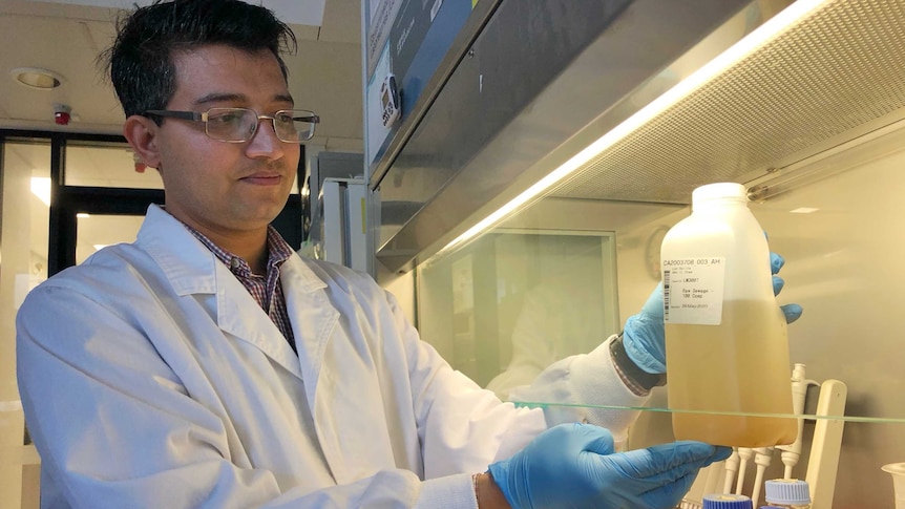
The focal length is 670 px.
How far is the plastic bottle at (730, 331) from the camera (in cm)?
62.1
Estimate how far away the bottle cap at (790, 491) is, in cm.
89.3
